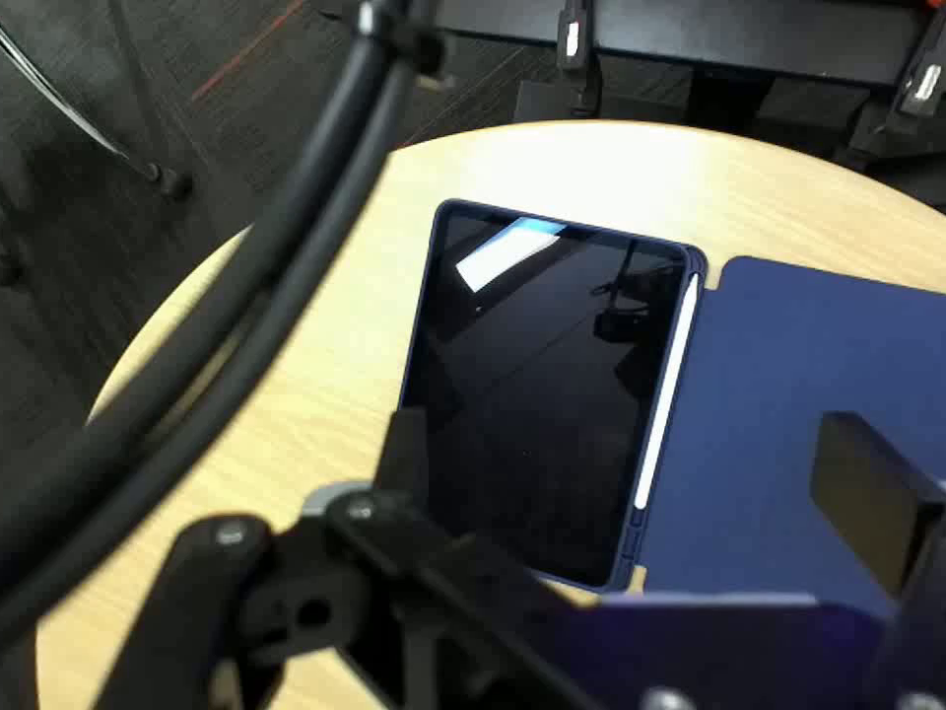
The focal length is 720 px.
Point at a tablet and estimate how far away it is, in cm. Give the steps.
Position in the image: (557, 299)
Opposite edges: (407, 368), (667, 422)
Apparent size = √((667 - 407)² + (422 - 368)²) = 266 px
Actual size ≈ 19.1 cm
Distance from the camera = focal length × actual size / apparent size = 720 × 19.1 / 266 = 51.7 cm
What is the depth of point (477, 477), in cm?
53.2
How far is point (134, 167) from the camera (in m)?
1.32
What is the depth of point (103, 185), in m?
1.44
